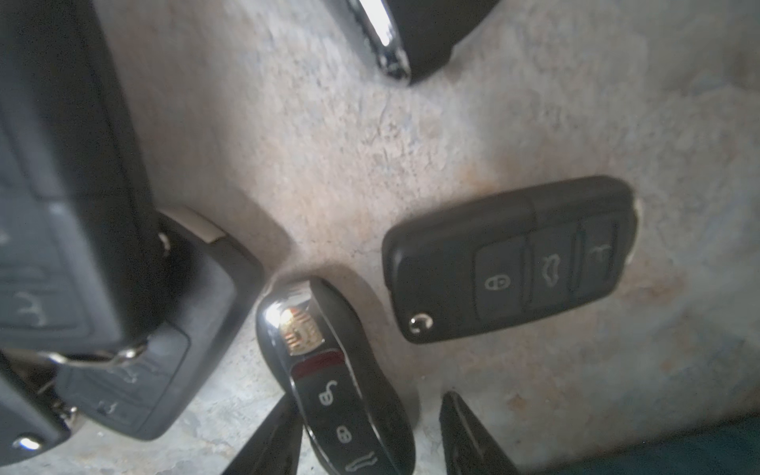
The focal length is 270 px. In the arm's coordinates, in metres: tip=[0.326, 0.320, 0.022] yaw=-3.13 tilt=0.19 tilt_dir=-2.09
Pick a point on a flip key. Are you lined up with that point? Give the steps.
Flip key: at (510, 259)
Spot straight below the gripper: (371, 400)
Error right in the picture ~ 0.034 m
Error up in the picture ~ 0.055 m
Picture right, in the arm's axes = (cos(yaw), sin(yaw)) = (cos(-3.13), sin(-3.13)) = (-1.000, -0.012)
Picture up, in the arm's axes = (-sin(yaw), cos(yaw)) = (0.012, -1.000)
Move = error right * picture right + error up * picture up = 0.034 * (-1.000, -0.012) + 0.055 * (0.012, -1.000) = (-0.033, -0.055) m
Target = tip + move = (0.326, 0.320) + (-0.033, -0.055) = (0.293, 0.265) m
Distance to move = sqrt((-0.033)**2 + (-0.055)**2) = 0.064 m
Lined up (within 0.02 m)? 0.064 >= 0.02, so no
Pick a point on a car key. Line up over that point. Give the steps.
Car key: at (337, 370)
Spot straight below the gripper: (371, 400)
Error right in the picture ~ -0.011 m
Error up in the picture ~ 0.023 m
Picture right, in the arm's axes = (cos(yaw), sin(yaw)) = (cos(-3.13), sin(-3.13)) = (-1.000, -0.012)
Picture up, in the arm's axes = (-sin(yaw), cos(yaw)) = (0.012, -1.000)
Move = error right * picture right + error up * picture up = -0.011 * (-1.000, -0.012) + 0.023 * (0.012, -1.000) = (0.011, -0.023) m
Target = tip + move = (0.326, 0.320) + (0.011, -0.023) = (0.337, 0.297) m
Distance to move = sqrt(0.011**2 + (-0.023)**2) = 0.025 m
Lined up to begin with (within 0.02 m)? 0.025 >= 0.02, so no
